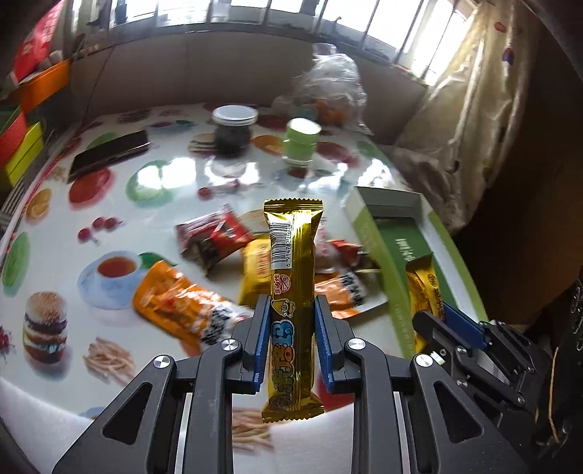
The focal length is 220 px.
At what distance from the camera does the black phone at column 109, row 155 appear? No need to be exact.
0.26m
Please report the distance between the lens and the long gold snack bar at column 293, row 255. No need to be exact.
0.12m
quick check: the surface at column 387, row 215 or the surface at column 280, row 388 closer to cam?
The surface at column 280, row 388
nearer the camera? the dark jar at column 233, row 129 or the fruit-print table at column 109, row 226
The fruit-print table
Give me the range from the camera to the green box at column 405, row 248. No need to be exact.
0.29m
Does the camera see the surface at column 184, row 73 from a shorter distance than the green jar at column 301, row 144?
Nope
